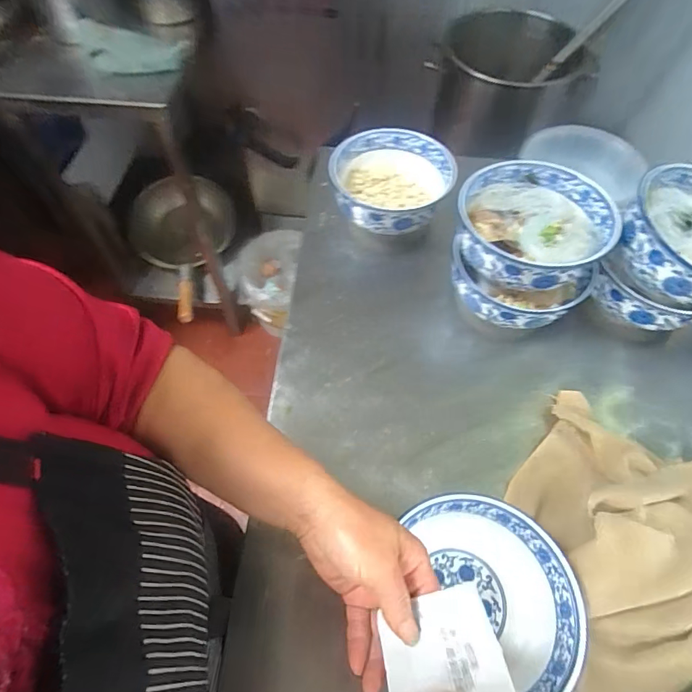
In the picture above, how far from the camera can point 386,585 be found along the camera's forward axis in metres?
0.256

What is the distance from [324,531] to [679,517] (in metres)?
0.345

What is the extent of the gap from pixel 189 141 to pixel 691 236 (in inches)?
55.80

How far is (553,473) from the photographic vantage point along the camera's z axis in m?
0.476

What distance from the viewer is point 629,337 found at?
598mm

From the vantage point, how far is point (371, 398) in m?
0.525

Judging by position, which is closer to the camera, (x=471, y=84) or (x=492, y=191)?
(x=492, y=191)

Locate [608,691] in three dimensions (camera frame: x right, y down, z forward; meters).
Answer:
(0.224, 0.296, 0.358)

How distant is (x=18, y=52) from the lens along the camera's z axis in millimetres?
956

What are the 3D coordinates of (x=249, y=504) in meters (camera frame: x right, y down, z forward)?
(-0.070, 0.116, 0.308)

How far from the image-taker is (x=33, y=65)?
93.8 centimetres

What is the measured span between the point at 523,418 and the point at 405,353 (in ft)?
0.526

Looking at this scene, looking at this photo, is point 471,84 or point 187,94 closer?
point 471,84

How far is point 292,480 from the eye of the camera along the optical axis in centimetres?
29.7

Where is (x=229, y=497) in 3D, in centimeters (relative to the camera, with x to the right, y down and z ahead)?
(-8.6, 11.4, 31.5)

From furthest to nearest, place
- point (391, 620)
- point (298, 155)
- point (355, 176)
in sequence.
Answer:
point (298, 155), point (355, 176), point (391, 620)

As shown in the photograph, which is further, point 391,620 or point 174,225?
point 174,225

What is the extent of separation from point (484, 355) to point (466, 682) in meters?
0.390

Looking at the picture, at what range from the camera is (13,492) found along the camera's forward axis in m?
0.177

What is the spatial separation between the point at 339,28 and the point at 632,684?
1.141 m

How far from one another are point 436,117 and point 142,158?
2.719ft

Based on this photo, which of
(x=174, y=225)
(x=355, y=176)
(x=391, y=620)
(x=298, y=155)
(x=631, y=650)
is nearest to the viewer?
(x=391, y=620)

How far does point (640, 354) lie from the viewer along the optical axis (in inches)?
22.86
